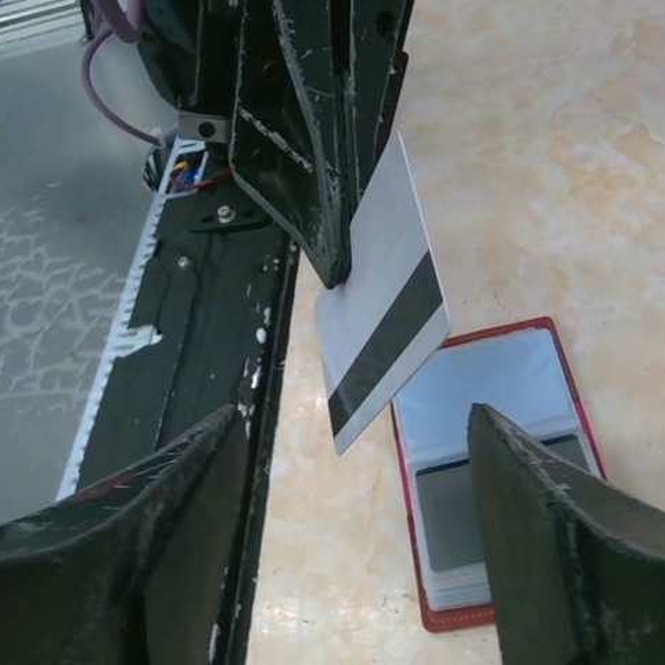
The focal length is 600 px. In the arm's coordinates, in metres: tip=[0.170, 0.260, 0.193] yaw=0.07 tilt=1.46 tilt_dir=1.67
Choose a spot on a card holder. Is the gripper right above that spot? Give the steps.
Card holder: at (500, 367)
Going straight down, the gripper lands at: (445, 567)
Offset right in the image ≈ 0.038 m
Offset up in the image ≈ 0.108 m
Image right, in the arm's axes = (cos(yaw), sin(yaw)) = (cos(0.07), sin(0.07)) = (0.998, 0.070)
Image up, in the arm's axes = (-sin(yaw), cos(yaw)) = (-0.070, 0.998)
Move = offset right * image right + offset up * image up = 0.038 * (0.998, 0.070) + 0.108 * (-0.070, 0.998) = (0.030, 0.110) m
Goal = tip + move = (0.170, 0.260) + (0.030, 0.110) = (0.200, 0.370) m
Length of the move = sqrt(0.030^2 + 0.110^2) = 0.114 m
Lined up (within 0.02 m)? 0.114 >= 0.02, so no
